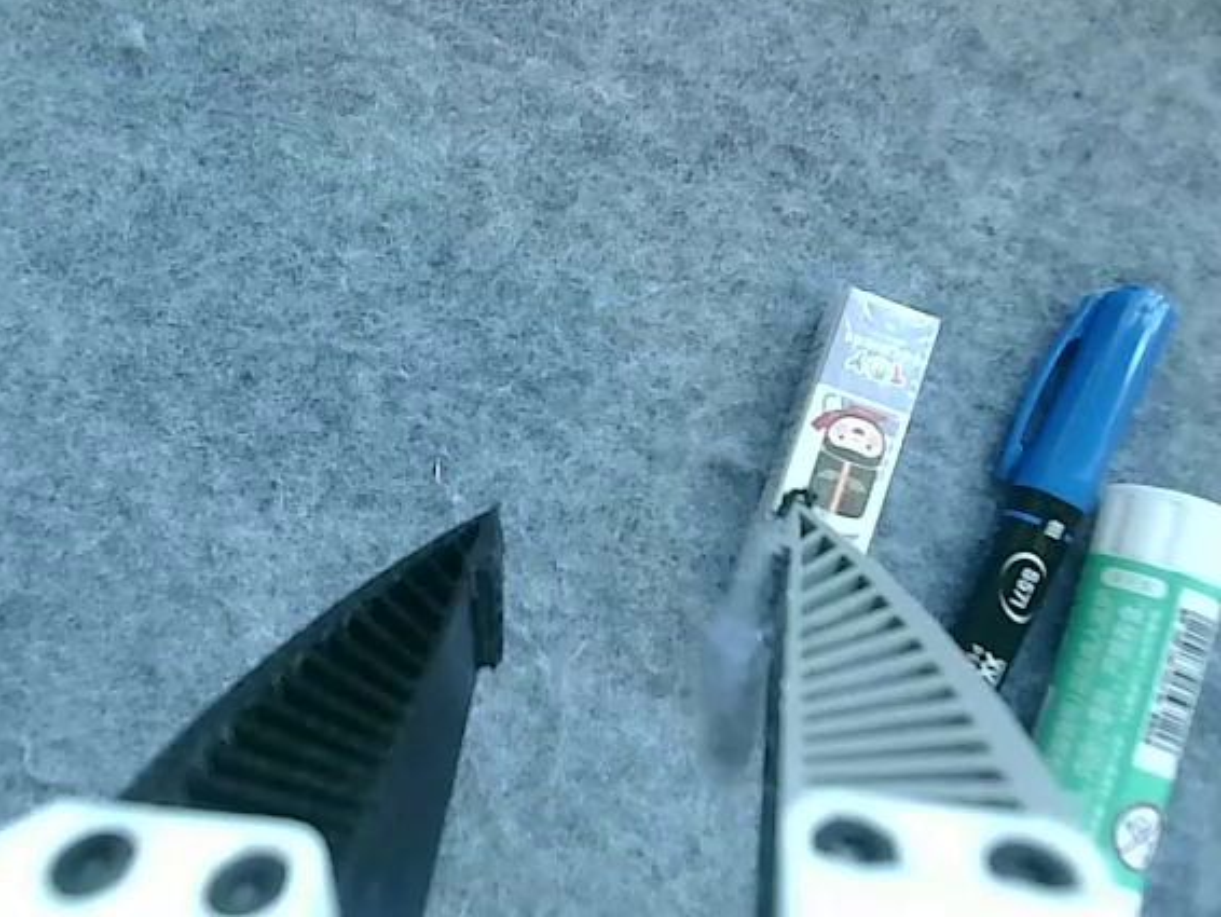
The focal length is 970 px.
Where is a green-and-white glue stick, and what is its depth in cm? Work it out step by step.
Position in the image: (1129, 661)
Endpoints: (1087, 816), (1178, 492)
Apparent span = √((1178 - 1087)² + (816 - 492)²) = 337 px
Actual span ≈ 5.5 cm
Depth = focal length × actual span / apparent span = 970 × 5.5 / 337 = 15.8 cm
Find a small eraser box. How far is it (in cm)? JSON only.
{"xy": [855, 423], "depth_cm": 16.7}
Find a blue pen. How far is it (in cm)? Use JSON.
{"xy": [1060, 452], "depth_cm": 17.2}
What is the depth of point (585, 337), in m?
0.181
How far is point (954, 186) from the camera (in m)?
0.190
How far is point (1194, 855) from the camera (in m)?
0.165
